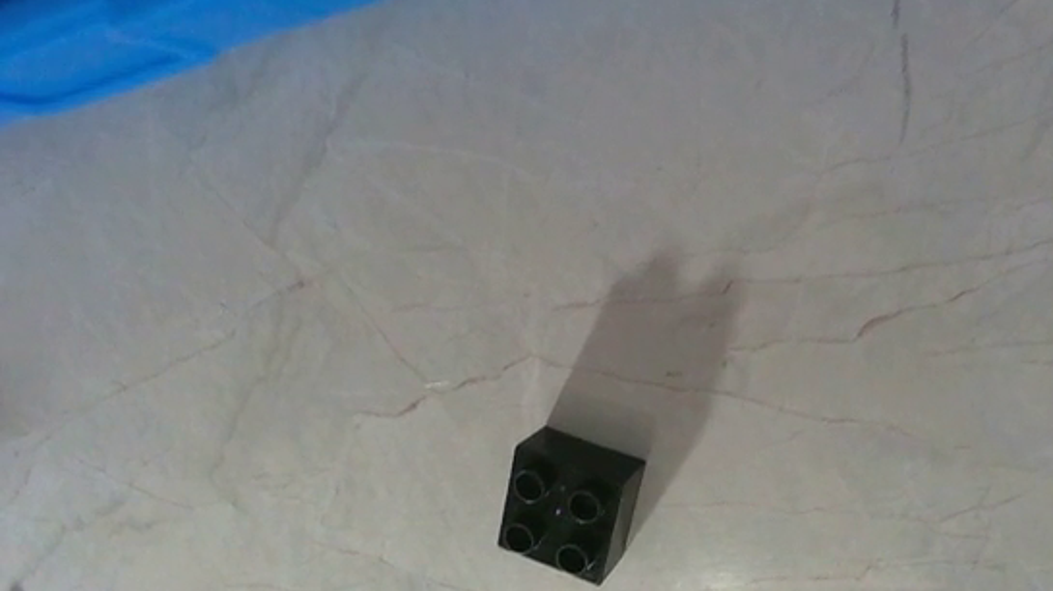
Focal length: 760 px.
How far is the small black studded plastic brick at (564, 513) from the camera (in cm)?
20.6
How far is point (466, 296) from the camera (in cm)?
22.3
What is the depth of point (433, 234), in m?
0.22
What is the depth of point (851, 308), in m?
0.19
